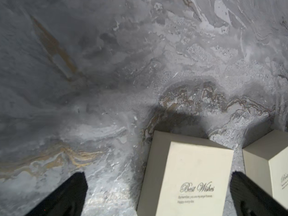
Compute the distance along the gripper's forward axis from the finger tips to the box at (x=188, y=190). Answer in millimeters. Just the number.
23

Which direction, up or down in its own view, must the hand go to point right at the box at (x=188, y=190)?
down

How far should you strafe to line up with the box at (x=188, y=190), in millimeters?
25 right

